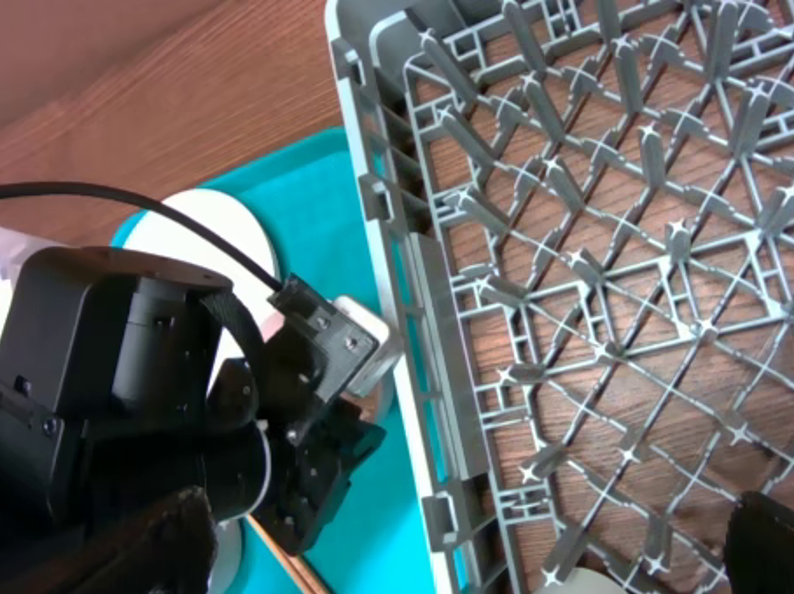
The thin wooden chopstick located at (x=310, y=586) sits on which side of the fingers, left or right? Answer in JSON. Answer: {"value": "left"}
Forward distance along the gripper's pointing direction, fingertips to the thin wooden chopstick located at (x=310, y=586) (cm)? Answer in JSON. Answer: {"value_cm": 23.0}
